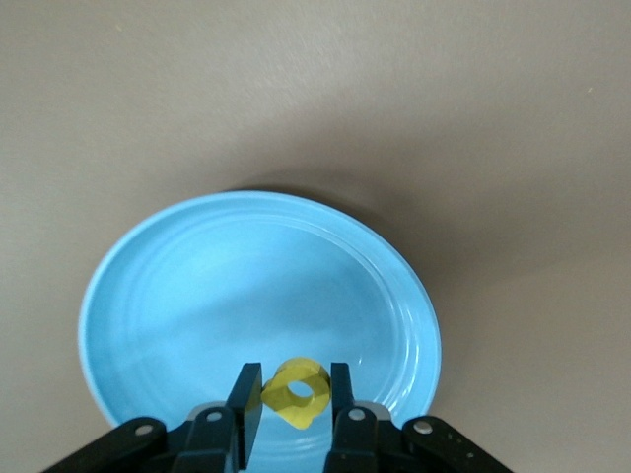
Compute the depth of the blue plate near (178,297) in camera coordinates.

Depth: 0.217m.

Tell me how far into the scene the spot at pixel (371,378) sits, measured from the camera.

I'd say 0.228m.

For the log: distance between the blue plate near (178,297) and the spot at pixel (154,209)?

Close to 0.051m.

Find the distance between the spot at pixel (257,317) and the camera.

0.221m from the camera.

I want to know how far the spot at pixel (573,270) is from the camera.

Around 0.216m.

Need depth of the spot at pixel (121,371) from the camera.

Around 0.221m.

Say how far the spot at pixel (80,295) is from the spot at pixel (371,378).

Roughly 0.180m.

